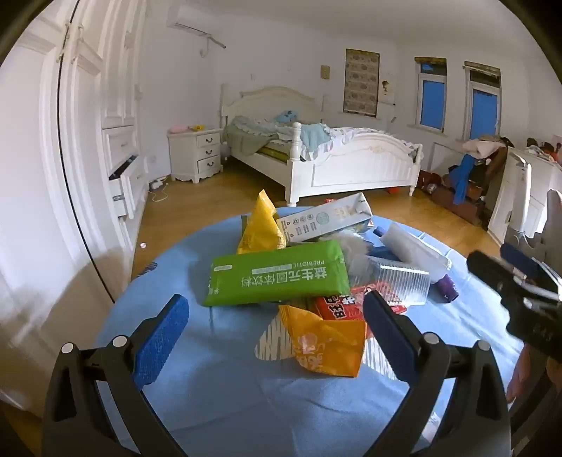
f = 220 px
range to the point at x=222, y=120: 2.8 m.
the point at x=150, y=77 distance to camera: 1.6 m.
the point at x=157, y=247 vs the point at x=285, y=132 nearer camera: The point at x=157, y=247.
more distant of the point at x=368, y=118 / the point at x=184, y=289: The point at x=368, y=118.
the point at x=258, y=318 camera depth: 0.2 m.
real distance the point at x=222, y=120 to the point at x=150, y=77: 1.4 m.
the point at x=368, y=118 ↔ the point at x=258, y=318 distance: 4.3 m.
